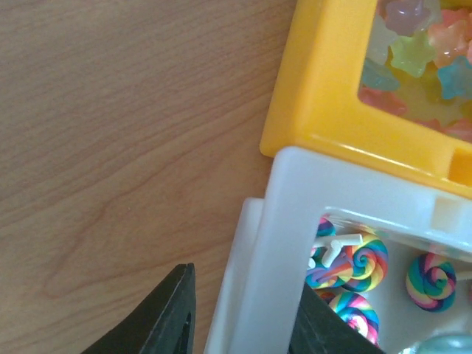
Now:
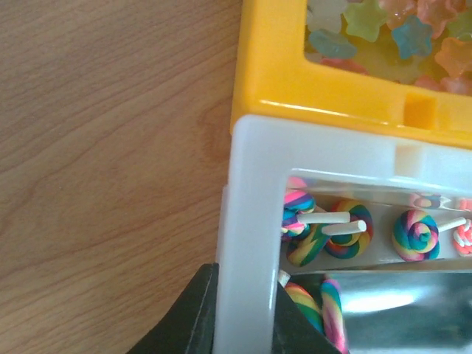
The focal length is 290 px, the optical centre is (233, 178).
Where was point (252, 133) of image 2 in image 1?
moved
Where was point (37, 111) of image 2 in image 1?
[113, 134]
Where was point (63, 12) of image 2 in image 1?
[141, 41]
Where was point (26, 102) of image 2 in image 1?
[102, 125]
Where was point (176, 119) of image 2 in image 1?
[241, 147]
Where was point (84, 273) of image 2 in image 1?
[147, 292]
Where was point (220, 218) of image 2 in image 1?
hidden
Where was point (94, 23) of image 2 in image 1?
[169, 51]
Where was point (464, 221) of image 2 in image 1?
out of view
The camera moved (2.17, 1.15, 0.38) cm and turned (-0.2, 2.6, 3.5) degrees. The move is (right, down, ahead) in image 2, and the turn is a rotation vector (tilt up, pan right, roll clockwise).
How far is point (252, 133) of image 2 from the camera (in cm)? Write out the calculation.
In image 1: it moved, so can't triangulate
Depth by eye ≈ 6.6 cm
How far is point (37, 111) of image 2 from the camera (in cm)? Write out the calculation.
In image 1: (113, 134)
Lens distortion: small
Without the rotation = (113, 134) rotated by (0.2, -2.6, -3.5) degrees = (95, 140)
Parallax in x = 95 − 37 = 58 px
Pixels from centre = 95 − 233 = -138 px
Depth = (focal length × move right − pixels from centre × move ahead) / parallax = (290 × 2.17 − (-138) × 0.38) / 58 = (629.3 − (-52.44)) / 58 = 681.74 / 58 = 11.8 cm
